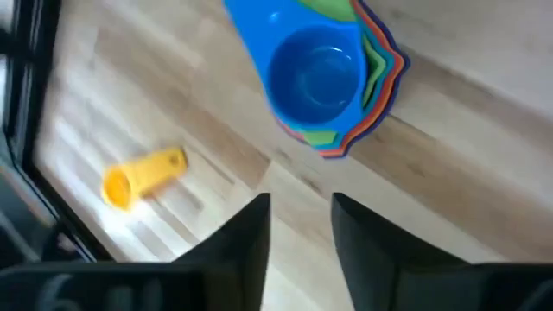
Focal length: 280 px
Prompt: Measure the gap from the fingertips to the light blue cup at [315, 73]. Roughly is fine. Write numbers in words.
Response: Eighty-nine millimetres.

